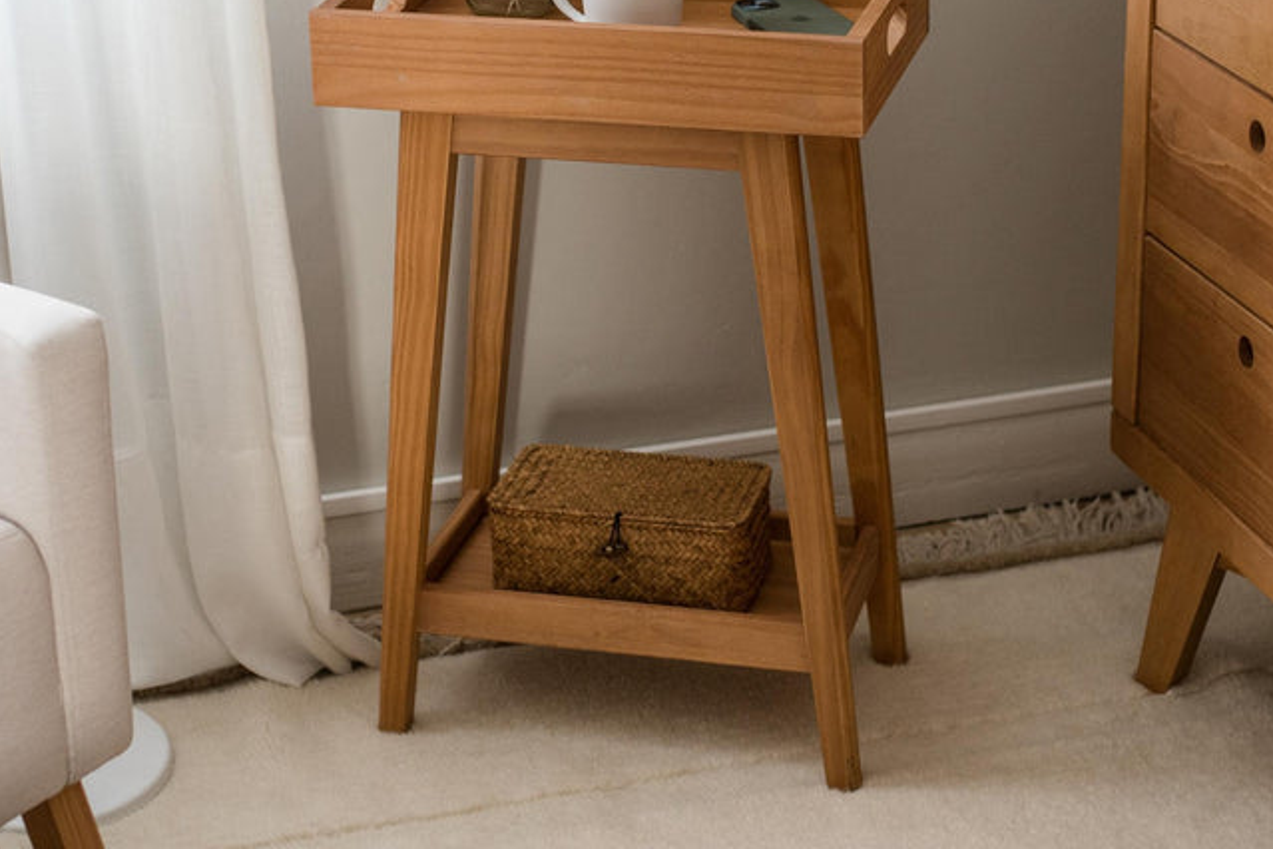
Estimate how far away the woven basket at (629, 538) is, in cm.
318.5
